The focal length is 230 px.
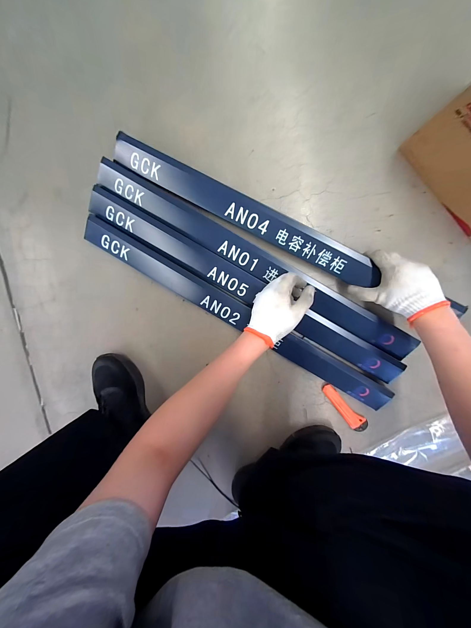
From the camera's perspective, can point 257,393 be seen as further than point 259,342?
Yes

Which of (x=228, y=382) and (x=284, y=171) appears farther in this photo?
(x=284, y=171)

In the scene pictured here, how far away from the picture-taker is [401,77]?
46.3cm

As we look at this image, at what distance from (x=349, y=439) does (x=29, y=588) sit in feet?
2.03

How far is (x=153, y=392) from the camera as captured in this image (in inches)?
23.07

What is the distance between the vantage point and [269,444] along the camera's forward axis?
1.969 ft

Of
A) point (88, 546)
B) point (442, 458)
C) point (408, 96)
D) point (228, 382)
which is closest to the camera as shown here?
point (88, 546)

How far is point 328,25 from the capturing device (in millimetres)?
469

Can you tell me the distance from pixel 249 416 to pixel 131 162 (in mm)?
645

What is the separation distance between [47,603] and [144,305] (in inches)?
18.43

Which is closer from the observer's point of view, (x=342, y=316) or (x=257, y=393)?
(x=342, y=316)

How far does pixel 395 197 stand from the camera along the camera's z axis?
0.50m

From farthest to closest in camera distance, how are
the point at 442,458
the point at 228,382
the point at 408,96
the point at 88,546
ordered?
the point at 442,458 > the point at 408,96 > the point at 228,382 > the point at 88,546

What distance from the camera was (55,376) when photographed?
2.008 ft

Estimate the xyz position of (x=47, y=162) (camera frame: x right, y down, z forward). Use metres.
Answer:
(-0.436, -0.353, 0.541)

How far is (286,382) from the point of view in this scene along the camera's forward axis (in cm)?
57.5

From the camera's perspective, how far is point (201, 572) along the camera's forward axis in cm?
23.1

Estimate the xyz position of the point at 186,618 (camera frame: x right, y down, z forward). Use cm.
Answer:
(-3.8, 23.7, 18.1)

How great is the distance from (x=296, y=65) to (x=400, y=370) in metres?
0.69

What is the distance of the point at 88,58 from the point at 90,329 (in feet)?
2.11

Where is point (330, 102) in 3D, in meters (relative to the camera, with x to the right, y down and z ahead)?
(0.200, -0.442, 0.486)

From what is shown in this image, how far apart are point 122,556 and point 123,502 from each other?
4.5 centimetres

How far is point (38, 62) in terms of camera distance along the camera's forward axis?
50.0cm
